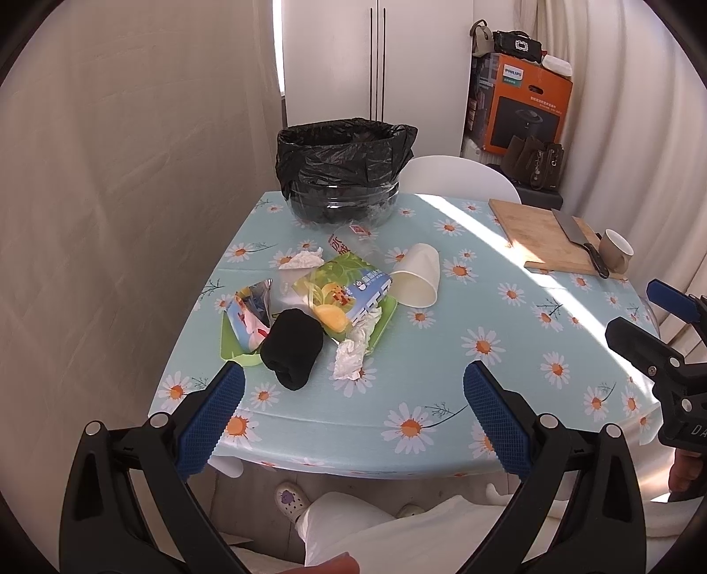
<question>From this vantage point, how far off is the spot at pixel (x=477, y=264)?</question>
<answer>Around 0.464 meters</answer>
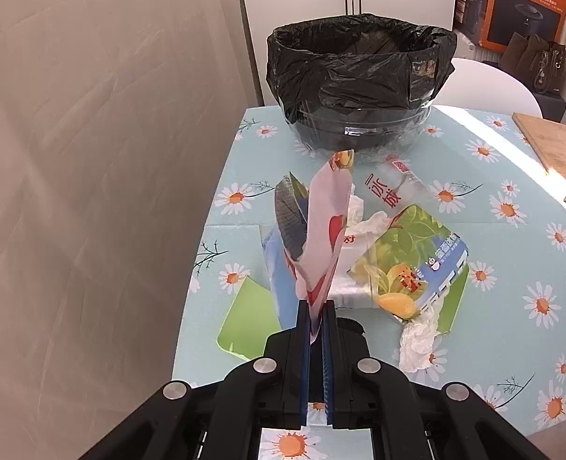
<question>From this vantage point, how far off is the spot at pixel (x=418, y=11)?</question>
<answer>Around 0.950 meters</answer>
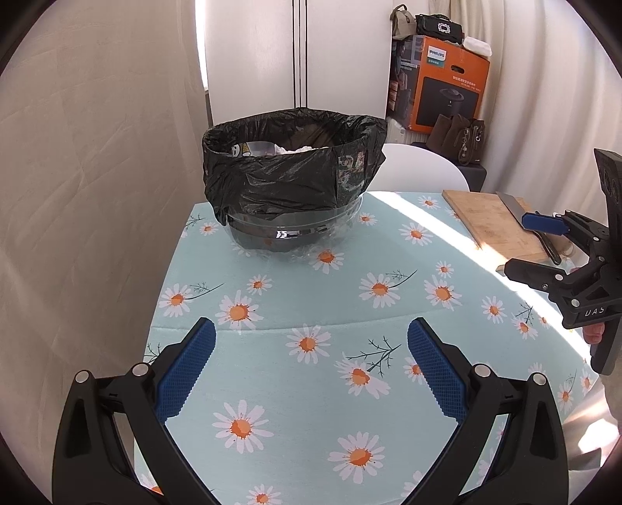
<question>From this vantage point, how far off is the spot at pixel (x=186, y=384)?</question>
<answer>Around 0.076 meters</answer>
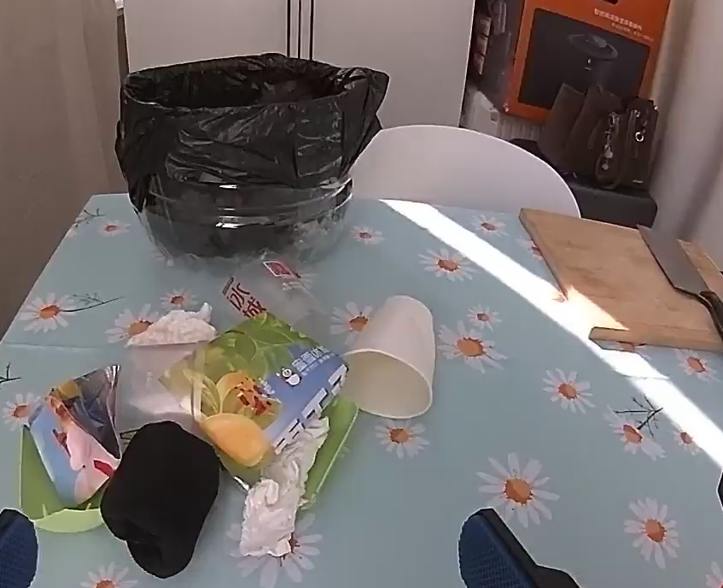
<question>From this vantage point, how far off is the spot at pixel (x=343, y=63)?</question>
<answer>Around 1.438 meters</answer>
